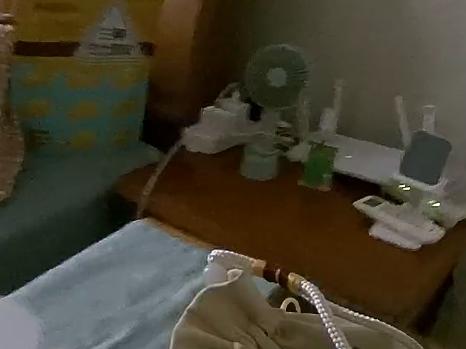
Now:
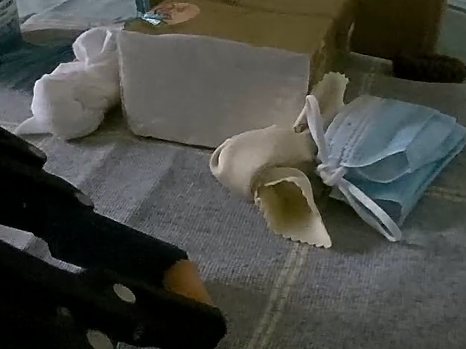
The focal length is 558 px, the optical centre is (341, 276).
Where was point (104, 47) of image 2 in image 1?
out of view
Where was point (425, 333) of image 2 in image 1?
out of view
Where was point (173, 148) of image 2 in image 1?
out of view
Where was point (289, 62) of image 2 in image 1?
out of view
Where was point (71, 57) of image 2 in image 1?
out of view
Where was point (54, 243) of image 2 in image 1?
out of view
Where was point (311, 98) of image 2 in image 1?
out of view
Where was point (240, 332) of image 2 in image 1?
out of view
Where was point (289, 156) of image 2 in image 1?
out of view
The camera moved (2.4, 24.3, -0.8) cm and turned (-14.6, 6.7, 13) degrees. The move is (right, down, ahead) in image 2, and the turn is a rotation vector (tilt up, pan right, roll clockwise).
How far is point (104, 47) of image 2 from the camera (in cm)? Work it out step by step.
Same point in image 1: out of view, so can't triangulate
Depth by eye ≈ 26.2 cm
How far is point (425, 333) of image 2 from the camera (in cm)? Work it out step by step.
Same point in image 1: out of view, so can't triangulate
Depth by eye ≈ 19.5 cm
